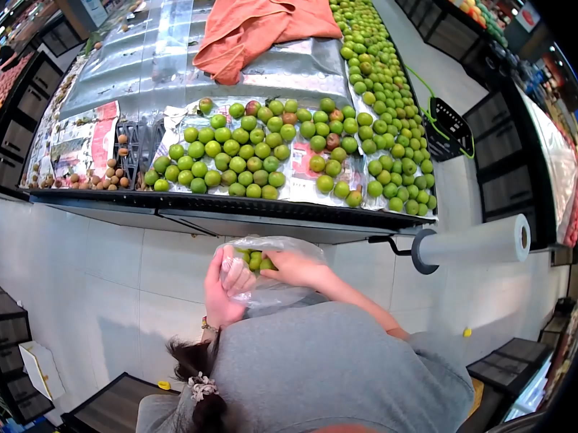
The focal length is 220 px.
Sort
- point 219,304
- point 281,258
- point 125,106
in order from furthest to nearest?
point 125,106
point 281,258
point 219,304

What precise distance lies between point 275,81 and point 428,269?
0.615 meters

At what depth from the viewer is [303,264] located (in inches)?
15.65

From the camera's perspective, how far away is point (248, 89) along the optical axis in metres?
0.480

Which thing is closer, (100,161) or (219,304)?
(219,304)

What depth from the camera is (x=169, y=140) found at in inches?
18.57

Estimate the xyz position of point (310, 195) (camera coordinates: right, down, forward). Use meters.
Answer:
(0.048, -0.046, 0.480)

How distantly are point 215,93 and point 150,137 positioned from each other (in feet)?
0.694

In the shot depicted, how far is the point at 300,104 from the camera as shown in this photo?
1.680 ft

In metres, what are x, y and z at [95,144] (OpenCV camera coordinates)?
(-0.564, -0.217, 0.445)

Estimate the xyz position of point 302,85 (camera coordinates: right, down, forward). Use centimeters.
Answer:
(4.2, -32.7, 48.7)

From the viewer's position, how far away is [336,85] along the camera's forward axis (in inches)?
19.75

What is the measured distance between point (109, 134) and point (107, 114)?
8.0 centimetres

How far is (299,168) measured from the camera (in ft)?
1.612

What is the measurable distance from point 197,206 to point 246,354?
44.6 cm

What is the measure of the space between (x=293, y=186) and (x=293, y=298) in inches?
9.24

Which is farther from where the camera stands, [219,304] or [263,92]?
[263,92]

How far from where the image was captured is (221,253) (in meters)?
0.297

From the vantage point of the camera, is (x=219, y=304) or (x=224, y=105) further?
(x=224, y=105)

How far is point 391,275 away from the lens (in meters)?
1.431

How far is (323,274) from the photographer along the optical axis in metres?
0.383

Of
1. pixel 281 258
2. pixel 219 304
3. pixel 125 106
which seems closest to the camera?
pixel 219 304

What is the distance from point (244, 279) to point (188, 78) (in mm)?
513
